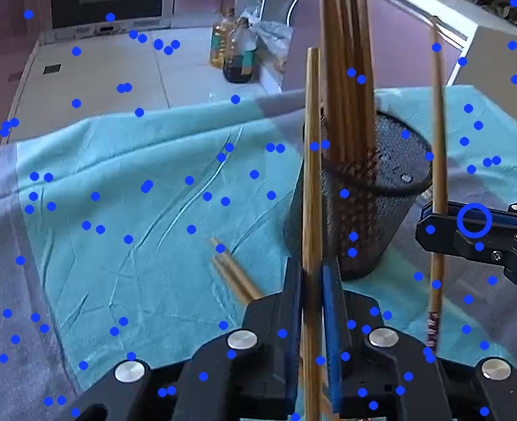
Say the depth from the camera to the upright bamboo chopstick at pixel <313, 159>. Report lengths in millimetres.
143 mm.
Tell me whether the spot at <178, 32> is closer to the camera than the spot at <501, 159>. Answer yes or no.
No.
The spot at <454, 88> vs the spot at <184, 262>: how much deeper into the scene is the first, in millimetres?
251 mm.
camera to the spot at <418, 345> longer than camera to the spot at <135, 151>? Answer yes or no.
No.
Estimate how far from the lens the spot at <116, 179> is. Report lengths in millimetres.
266 mm.
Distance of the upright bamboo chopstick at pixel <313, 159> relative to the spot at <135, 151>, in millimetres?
192 mm.
